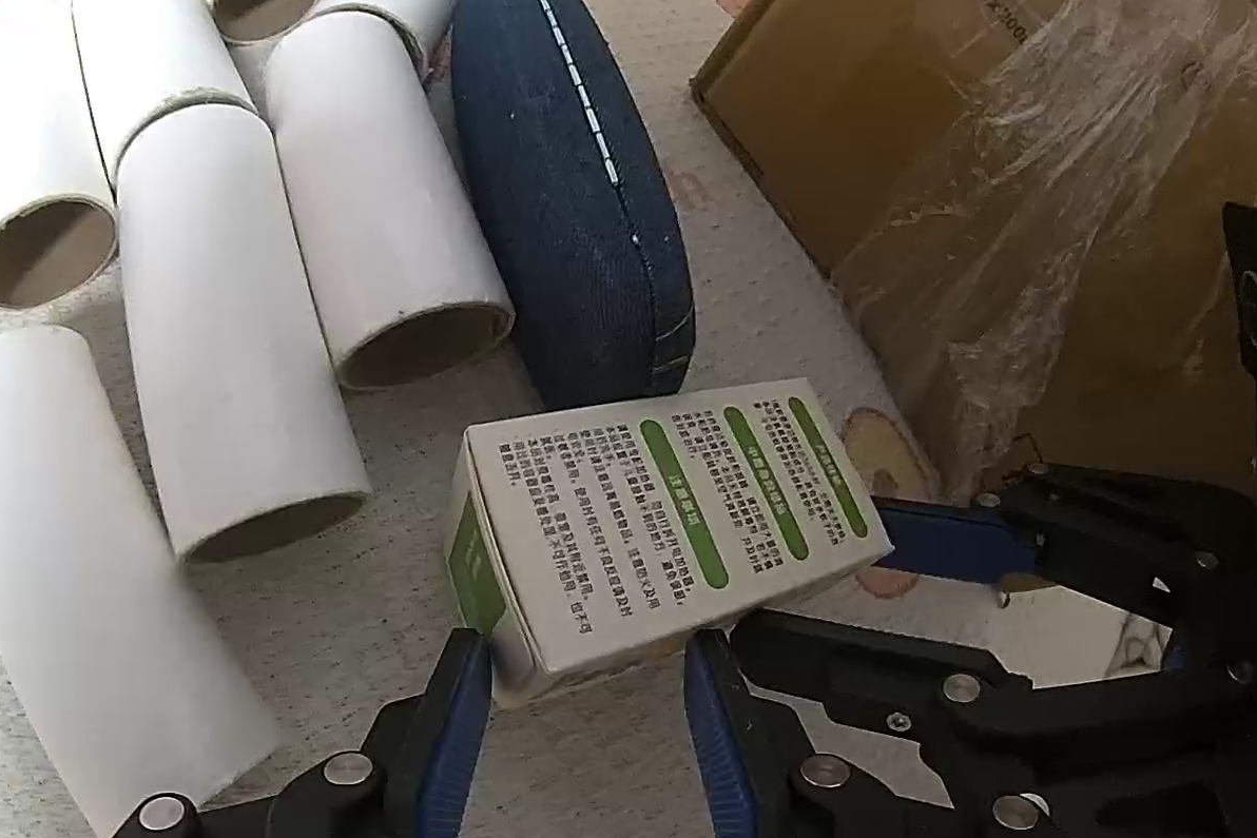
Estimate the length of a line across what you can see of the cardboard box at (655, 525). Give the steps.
True size: about 4.6 cm
Opposite edges: (611, 405), (694, 630)
Size in the image = sqrt((694 - 611)^2 + (630 - 405)^2) = 240 px
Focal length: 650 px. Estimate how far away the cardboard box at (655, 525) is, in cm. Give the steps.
Distance = focal length * true size / size in the image = 650 * 4.6 / 240 = 12.5 cm
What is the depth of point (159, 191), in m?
0.104
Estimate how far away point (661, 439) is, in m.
0.127
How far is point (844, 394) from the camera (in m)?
0.215
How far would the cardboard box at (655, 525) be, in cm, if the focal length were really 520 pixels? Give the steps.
Distance = focal length * true size / size in the image = 520 * 4.6 / 240 = 10.0 cm
